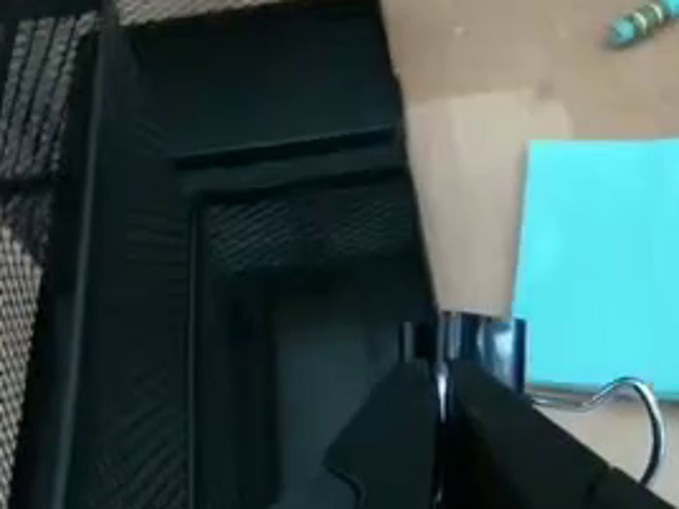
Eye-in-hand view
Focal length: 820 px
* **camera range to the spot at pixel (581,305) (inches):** 8.2
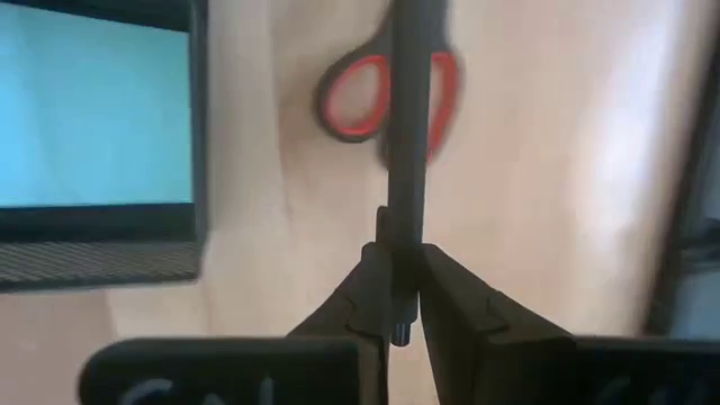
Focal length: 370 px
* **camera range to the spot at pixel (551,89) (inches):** 8.6
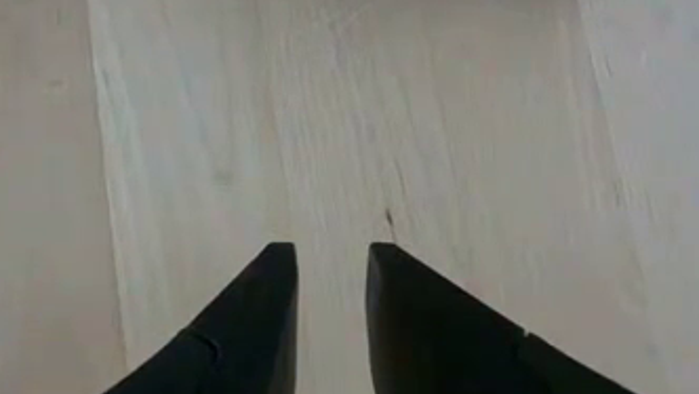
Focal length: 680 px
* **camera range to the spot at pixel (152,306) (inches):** 6.7
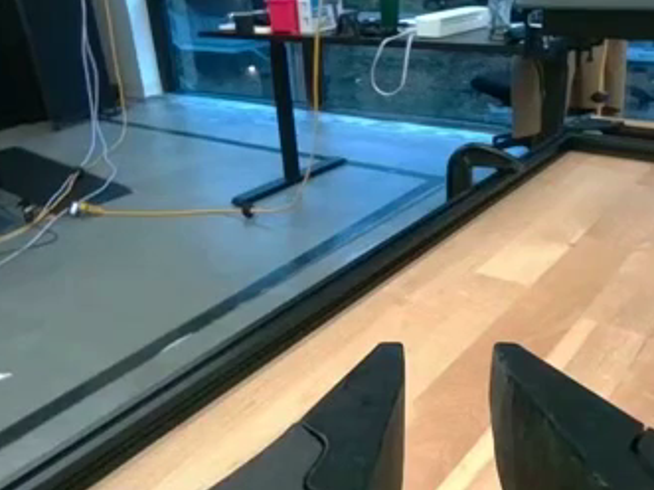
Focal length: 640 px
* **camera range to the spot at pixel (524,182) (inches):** 26.3
